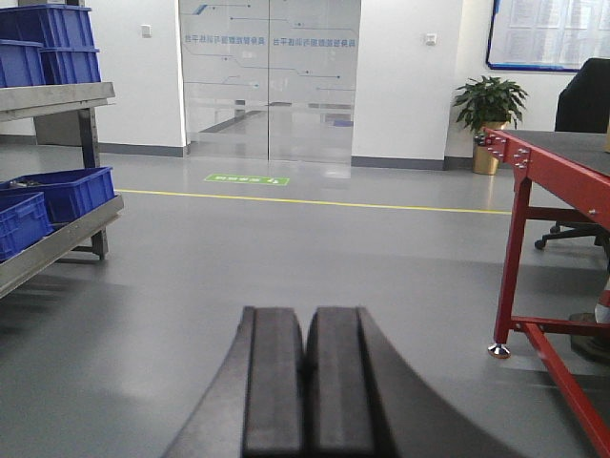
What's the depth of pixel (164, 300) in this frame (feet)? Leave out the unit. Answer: 6.7
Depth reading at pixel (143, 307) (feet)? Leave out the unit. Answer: 6.5
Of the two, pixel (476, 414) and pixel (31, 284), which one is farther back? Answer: pixel (31, 284)
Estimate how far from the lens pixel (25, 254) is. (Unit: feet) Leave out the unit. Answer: 5.3
